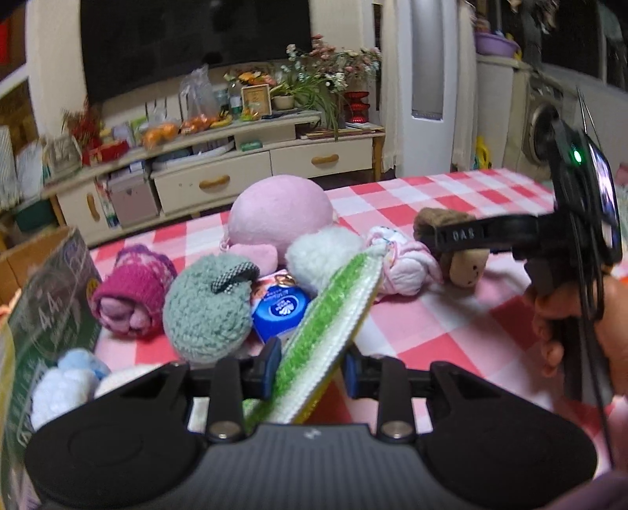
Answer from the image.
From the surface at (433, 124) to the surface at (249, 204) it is 52.5 in.
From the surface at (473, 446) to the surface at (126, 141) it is 55.5 in.
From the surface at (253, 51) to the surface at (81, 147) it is 37.9 in.
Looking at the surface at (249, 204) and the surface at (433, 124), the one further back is the surface at (433, 124).
